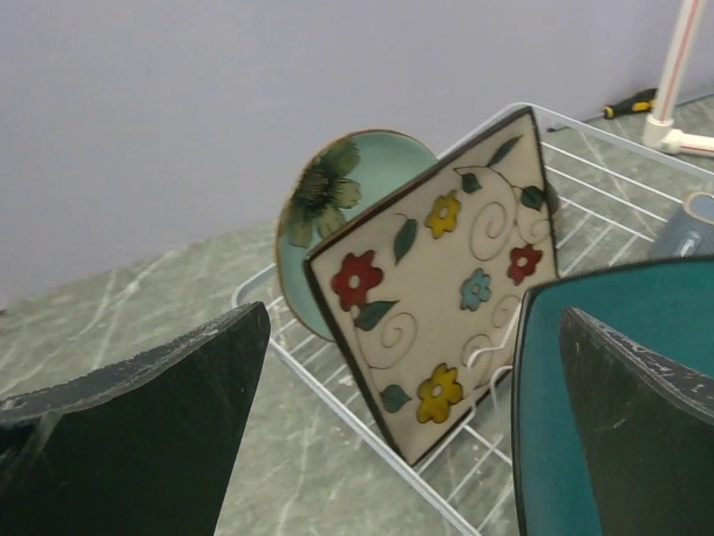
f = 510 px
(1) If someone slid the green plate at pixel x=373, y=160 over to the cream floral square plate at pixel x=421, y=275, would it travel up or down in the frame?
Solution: down
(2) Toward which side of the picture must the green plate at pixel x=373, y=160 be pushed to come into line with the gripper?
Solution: right
